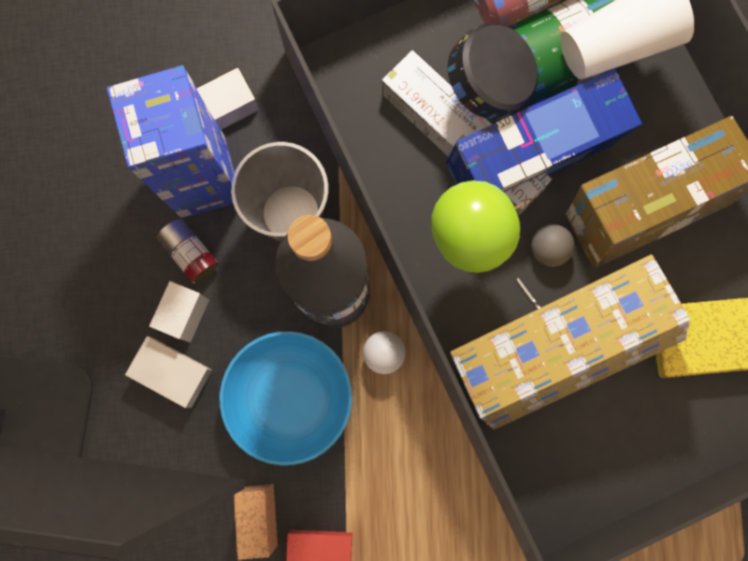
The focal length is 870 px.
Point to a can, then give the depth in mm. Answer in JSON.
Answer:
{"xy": [493, 71], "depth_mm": 802}

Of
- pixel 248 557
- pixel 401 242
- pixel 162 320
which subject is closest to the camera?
pixel 248 557

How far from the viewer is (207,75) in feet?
3.103

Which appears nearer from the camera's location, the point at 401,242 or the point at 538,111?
the point at 538,111

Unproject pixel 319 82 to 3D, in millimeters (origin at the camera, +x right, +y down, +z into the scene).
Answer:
(-59, -214, 939)

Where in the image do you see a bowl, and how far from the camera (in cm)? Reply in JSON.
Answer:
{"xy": [285, 398], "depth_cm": 88.9}

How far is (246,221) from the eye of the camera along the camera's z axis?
0.813m

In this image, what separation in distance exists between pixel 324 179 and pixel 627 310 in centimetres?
30.5

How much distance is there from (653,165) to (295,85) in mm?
384

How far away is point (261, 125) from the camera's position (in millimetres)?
937

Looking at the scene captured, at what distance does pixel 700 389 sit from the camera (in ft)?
2.909

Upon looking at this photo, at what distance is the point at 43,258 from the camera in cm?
91.8

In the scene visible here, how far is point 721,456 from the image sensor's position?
877 millimetres

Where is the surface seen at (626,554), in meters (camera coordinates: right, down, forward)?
(0.219, 0.238, 0.751)

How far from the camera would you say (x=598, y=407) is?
88.5cm

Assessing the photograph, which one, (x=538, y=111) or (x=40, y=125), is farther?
(x=40, y=125)

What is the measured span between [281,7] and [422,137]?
0.200 meters

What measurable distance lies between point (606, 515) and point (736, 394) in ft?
0.600

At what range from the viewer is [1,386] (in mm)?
888
